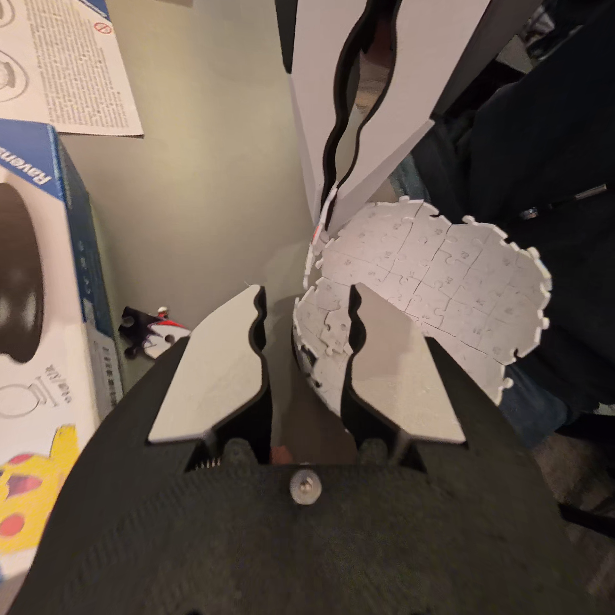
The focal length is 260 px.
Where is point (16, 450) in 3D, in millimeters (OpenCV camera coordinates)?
(-105, 51, 93)

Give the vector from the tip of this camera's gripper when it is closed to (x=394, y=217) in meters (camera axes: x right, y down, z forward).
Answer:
(0.053, -0.044, 0.014)

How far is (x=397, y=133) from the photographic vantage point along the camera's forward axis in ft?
0.33

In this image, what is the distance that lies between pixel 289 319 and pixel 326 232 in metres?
0.08

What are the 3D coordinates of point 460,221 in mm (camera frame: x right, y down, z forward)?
(160, -89, 269)

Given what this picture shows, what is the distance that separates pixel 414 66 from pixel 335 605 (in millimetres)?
139

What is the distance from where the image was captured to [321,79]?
0.326 ft

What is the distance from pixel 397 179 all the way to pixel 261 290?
0.921 feet

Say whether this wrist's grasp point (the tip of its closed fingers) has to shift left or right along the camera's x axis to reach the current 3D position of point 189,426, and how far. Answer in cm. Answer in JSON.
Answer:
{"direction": "left", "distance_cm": 2.9}

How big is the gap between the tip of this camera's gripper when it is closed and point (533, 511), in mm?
114

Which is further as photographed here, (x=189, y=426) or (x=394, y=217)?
(x=394, y=217)

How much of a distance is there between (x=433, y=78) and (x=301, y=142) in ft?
0.18

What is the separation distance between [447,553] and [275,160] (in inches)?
10.71

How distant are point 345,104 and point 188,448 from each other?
0.14 metres

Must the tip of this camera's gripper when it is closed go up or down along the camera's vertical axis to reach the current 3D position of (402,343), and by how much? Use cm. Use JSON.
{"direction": "down", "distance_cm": 2.3}

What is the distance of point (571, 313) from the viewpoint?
22.5cm

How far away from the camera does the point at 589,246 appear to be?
0.20 metres

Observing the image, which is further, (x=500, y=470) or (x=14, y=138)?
(x=14, y=138)

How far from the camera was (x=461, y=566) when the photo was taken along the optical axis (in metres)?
0.04

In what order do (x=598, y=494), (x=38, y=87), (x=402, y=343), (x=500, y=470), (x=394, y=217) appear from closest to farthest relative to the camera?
(x=500, y=470), (x=402, y=343), (x=394, y=217), (x=38, y=87), (x=598, y=494)

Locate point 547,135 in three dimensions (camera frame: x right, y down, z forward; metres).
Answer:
(0.194, -0.140, 0.209)

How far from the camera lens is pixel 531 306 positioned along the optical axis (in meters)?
0.13

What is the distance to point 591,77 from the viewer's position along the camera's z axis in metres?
0.18

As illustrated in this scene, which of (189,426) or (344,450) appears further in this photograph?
(344,450)

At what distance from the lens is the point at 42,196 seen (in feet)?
0.39

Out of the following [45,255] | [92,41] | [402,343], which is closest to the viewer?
[402,343]

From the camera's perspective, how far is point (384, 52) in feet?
0.41
